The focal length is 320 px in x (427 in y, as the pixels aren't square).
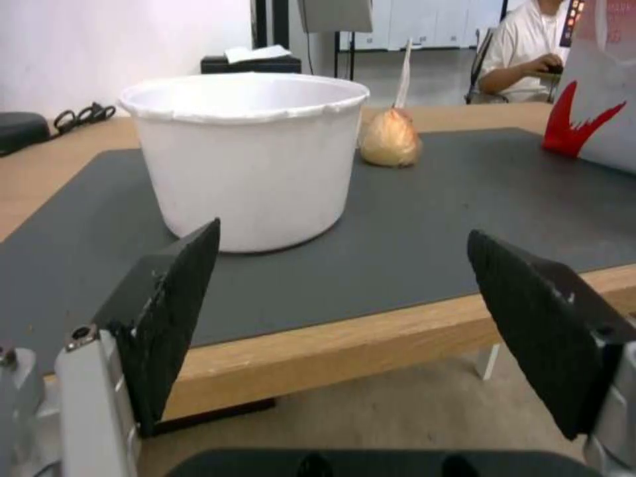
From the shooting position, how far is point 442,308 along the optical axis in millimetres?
245

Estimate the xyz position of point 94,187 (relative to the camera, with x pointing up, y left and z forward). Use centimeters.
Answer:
(4.8, 27.7, 38.8)

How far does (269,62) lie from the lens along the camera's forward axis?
25.52 inches

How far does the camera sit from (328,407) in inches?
43.78

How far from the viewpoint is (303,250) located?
0.298 meters

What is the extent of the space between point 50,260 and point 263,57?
49.1cm

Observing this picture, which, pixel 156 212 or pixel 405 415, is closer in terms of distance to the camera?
pixel 156 212

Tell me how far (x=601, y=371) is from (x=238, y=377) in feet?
0.576

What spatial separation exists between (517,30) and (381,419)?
1792 millimetres

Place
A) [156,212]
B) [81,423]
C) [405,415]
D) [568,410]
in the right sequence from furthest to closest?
[405,415], [156,212], [568,410], [81,423]

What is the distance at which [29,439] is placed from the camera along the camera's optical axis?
0.227 ft

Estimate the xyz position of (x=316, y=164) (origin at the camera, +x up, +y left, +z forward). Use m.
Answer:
(0.048, 0.003, 0.274)

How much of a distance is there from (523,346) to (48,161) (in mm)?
609

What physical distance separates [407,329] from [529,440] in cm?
114.1

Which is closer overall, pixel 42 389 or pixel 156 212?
pixel 42 389

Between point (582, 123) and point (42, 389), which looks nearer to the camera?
point (42, 389)

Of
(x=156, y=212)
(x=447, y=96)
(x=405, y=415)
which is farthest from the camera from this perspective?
(x=447, y=96)

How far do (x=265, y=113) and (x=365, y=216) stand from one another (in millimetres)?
160

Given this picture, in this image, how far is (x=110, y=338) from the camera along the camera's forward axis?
0.077 m

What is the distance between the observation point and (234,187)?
9.94 inches

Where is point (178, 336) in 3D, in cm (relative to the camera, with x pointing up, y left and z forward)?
(-2.2, 4.4, 9.8)

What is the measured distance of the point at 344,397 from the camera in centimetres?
114.4

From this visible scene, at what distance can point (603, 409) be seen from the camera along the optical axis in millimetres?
75
